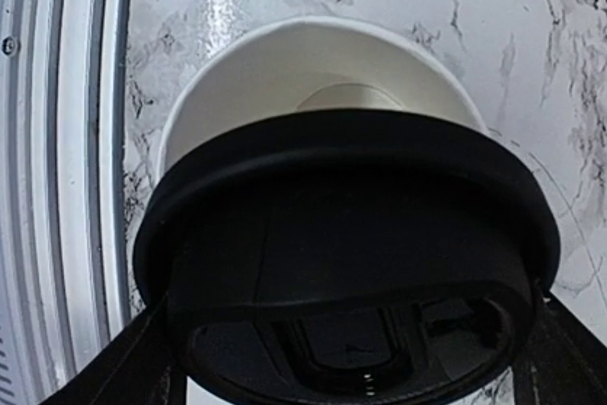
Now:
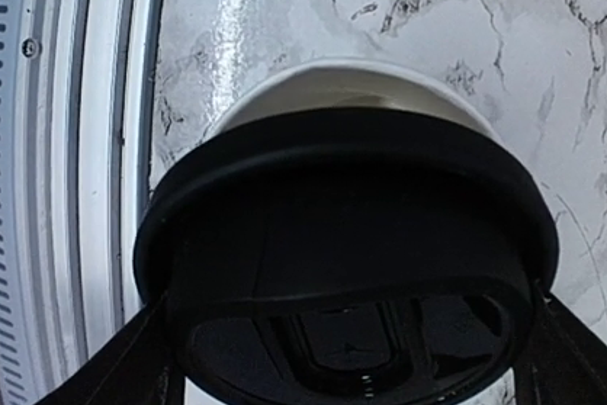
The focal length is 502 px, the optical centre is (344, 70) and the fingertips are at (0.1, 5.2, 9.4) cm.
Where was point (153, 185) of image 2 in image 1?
[127, 169]
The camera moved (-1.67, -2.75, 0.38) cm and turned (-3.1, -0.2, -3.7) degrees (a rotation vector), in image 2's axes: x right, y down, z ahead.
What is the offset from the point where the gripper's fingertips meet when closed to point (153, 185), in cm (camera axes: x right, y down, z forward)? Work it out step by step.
Match in image 1: (127, 169)
Lens distortion: noticeable, but triangulation still works here
Without the rotation = (127, 169) rotated by (3.1, 0.2, 3.7) degrees = (126, 127)
Shift in y = 127 − 185 = -58 px
Pixels from centre = 127 − 70 = 57 px
Depth = (focal length × move down − pixels from centre × move ahead) / shift = (502 × (-2.75) − 57 × 0.38) / (-58) = (-1380.5 − 21.66) / (-58) = -1402.16 / (-58) = 24.2 cm
Right of the camera ≈ -9.8 cm
Down from the camera ≈ 5.9 cm
From the fingertips = (right, down, depth) − fingertips = (-9.8, 5.9, 24.2) − (0.1, 5.2, 9.4) = (-9.9, 0.7, 14.8) cm
If I closed now, would that point be between the fingertips? no
